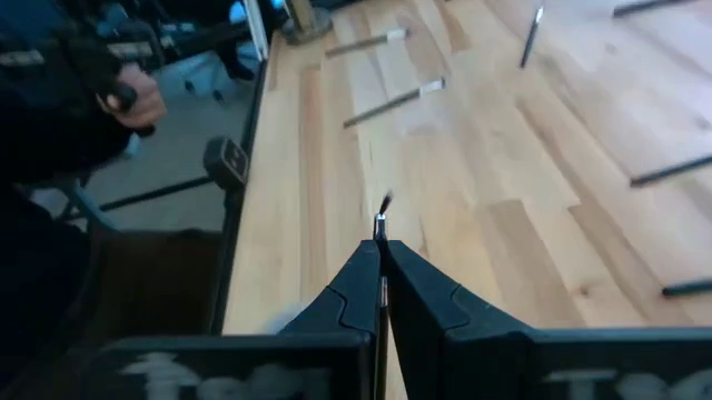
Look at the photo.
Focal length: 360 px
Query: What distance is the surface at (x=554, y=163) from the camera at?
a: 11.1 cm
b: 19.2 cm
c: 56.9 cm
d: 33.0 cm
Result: d: 33.0 cm
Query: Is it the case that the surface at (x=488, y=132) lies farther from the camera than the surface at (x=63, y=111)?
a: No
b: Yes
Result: a: No
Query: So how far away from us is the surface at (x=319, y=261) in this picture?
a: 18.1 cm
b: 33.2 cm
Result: b: 33.2 cm
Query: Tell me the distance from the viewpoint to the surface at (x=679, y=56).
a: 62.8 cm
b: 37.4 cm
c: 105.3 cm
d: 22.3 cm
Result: b: 37.4 cm
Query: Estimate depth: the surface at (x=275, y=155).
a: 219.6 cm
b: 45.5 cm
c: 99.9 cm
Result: b: 45.5 cm
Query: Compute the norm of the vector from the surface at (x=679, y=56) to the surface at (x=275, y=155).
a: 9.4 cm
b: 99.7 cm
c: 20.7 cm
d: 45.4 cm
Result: d: 45.4 cm
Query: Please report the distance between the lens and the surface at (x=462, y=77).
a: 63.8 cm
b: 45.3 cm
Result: b: 45.3 cm
